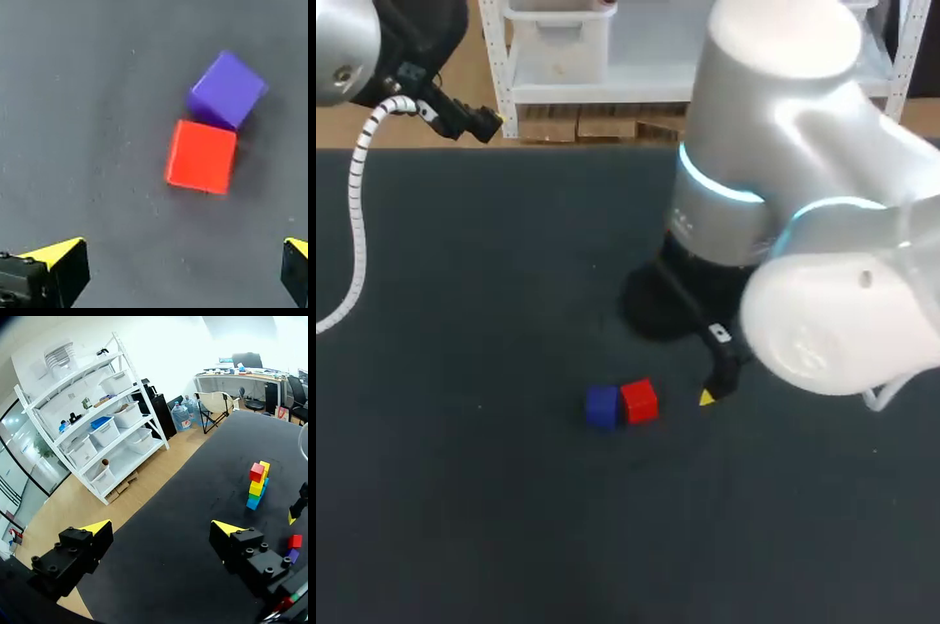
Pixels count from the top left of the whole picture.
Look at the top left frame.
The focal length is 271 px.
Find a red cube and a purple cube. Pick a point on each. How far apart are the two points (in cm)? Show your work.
Red cube: at (200, 155), depth ≈ 12.7 cm
Purple cube: at (226, 87), depth ≈ 13.0 cm
Difference across the image ≈ 3.6 cm
Depth difference = 13.0 − 12.7 = 0.3 cm
Straight-line distance = √(difference across the image² + depth difference²) = √(3.6² + 0.3²) = 3.6 cm
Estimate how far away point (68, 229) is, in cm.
14.2
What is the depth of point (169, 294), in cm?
14.6
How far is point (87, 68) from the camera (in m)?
0.152
